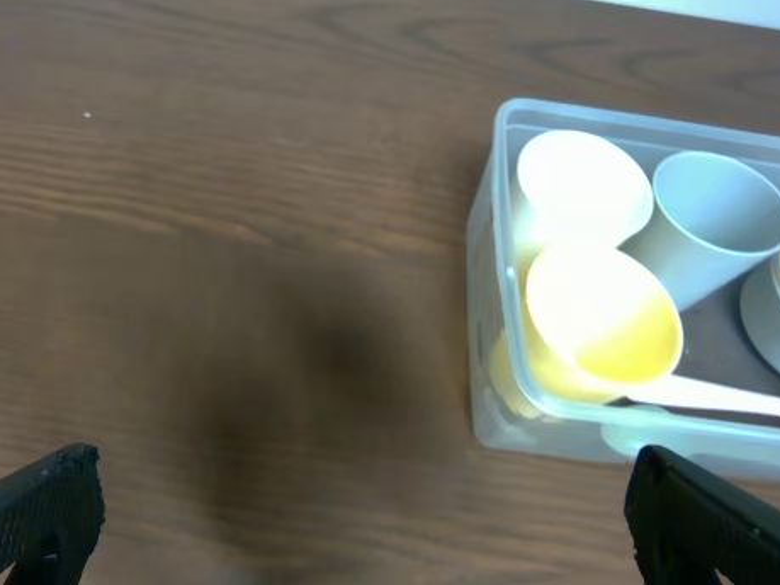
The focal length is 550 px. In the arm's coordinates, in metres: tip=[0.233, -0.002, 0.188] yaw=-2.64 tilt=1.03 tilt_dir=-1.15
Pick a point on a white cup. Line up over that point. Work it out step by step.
White cup: pixel (585, 187)
Going straight down, the gripper lands at: (297, 574)
Offset right in the picture ≈ 0.141 m
Offset up in the picture ≈ 0.183 m
Picture right, in the arm's axes = (cos(yaw), sin(yaw)) = (cos(-2.64), sin(-2.64)) = (-0.877, -0.481)
Picture up, in the arm's axes = (-sin(yaw), cos(yaw)) = (0.481, -0.877)
Move = offset right × picture right + offset up × picture up = 0.141 × (-0.877, -0.481) + 0.183 × (0.481, -0.877) = (-0.036, -0.228) m
New position = tip + move = (0.233, -0.002) + (-0.036, -0.228) = (0.197, -0.230) m
Distance to move = √((-0.036)² + (-0.228)²) = 0.231 m
Lined up already (within 0.02 m)? 0.231 ≥ 0.02, so no
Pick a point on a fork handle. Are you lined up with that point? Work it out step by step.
Fork handle: pixel (683, 391)
Going straight down, the gripper lands at: (297, 574)
Offset right in the picture ≈ 0.229 m
Offset up in the picture ≈ 0.101 m
Picture right, in the arm's axes = (cos(yaw), sin(yaw)) = (cos(-2.64), sin(-2.64)) = (-0.877, -0.481)
Picture up, in the arm's axes = (-sin(yaw), cos(yaw)) = (0.481, -0.877)
Move = offset right × picture right + offset up × picture up = 0.229 × (-0.877, -0.481) + 0.101 × (0.481, -0.877) = (-0.152, -0.199) m
New position = tip + move = (0.233, -0.002) + (-0.152, -0.199) = (0.081, -0.201) m
Distance to move = √((-0.152)² + (-0.199)²) = 0.250 m
Lined up (within 0.02 m)? 0.250 ≥ 0.02, so no
